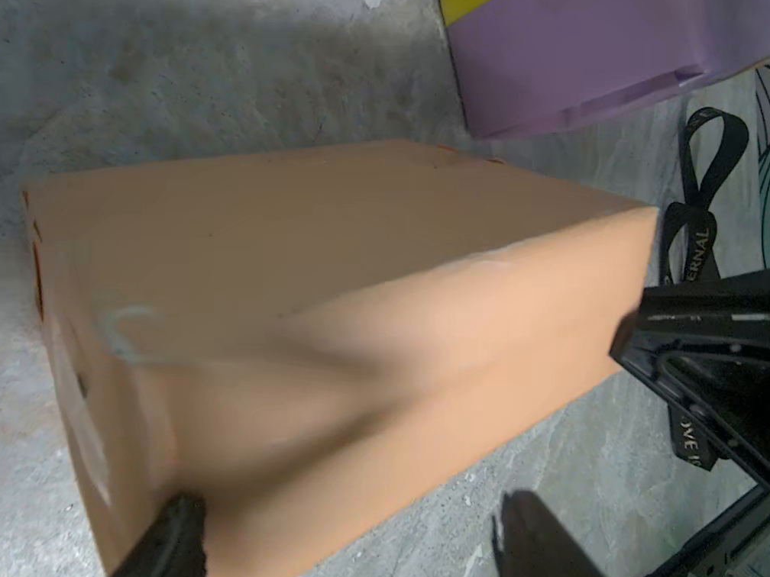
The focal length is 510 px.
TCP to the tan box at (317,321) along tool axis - 0.8 in
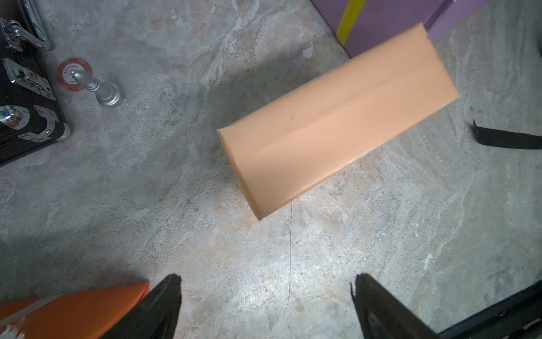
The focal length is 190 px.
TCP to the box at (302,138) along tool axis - 2.3 in
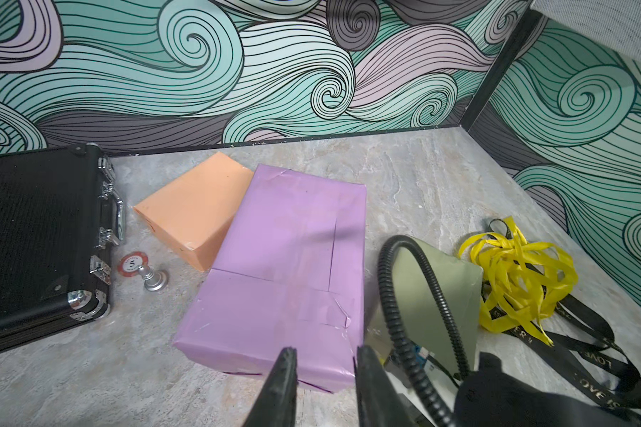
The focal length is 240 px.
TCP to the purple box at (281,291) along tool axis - 4.9 in
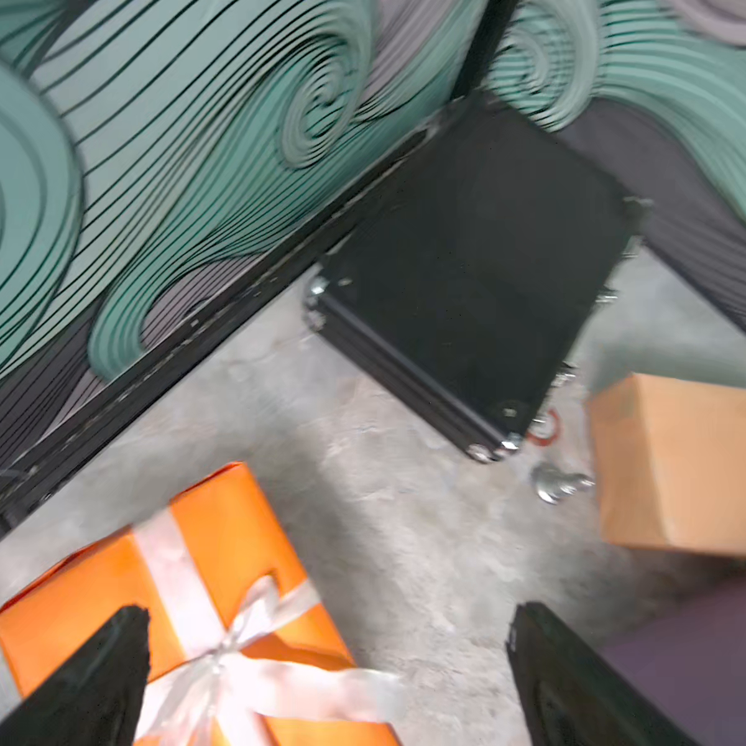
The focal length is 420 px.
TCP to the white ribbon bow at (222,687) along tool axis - 2.2 in
